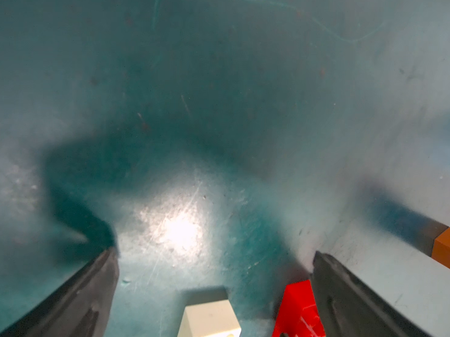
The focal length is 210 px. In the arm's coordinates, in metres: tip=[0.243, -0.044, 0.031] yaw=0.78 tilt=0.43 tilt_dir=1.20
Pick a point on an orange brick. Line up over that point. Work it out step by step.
Orange brick: at (448, 242)
Where the gripper would land: (200, 234)
Offset right in the image: about 0.300 m
Offset up in the image: about -0.091 m
Image right, in the arm's axes = (cos(yaw), sin(yaw)) = (cos(0.78), sin(0.78)) = (0.711, 0.703)
Image up, in the arm's axes = (-sin(yaw), cos(yaw)) = (-0.703, 0.711)
Move = offset right * image right + offset up * image up = 0.300 * (0.711, 0.703) + (-0.091) * (-0.703, 0.711) = (0.277, 0.146) m
Target = tip + move = (0.243, -0.044) + (0.277, 0.146) = (0.520, 0.102) m
Length of the move = sqrt(0.277^2 + 0.146^2) = 0.313 m
Lined up already (within 0.02 m)? 0.313 >= 0.02, so no
